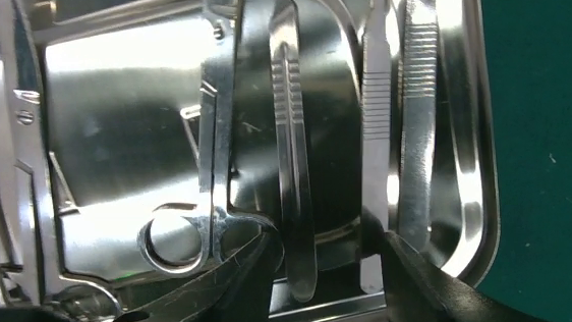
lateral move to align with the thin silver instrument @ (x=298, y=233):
10 millimeters to the left
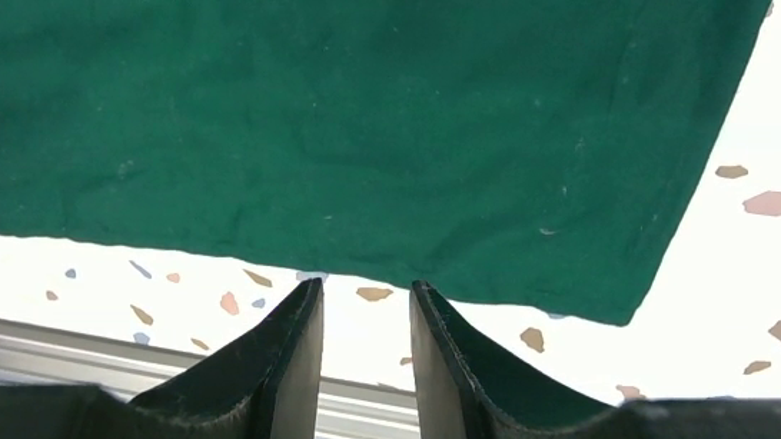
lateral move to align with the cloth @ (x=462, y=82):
34 millimeters to the right
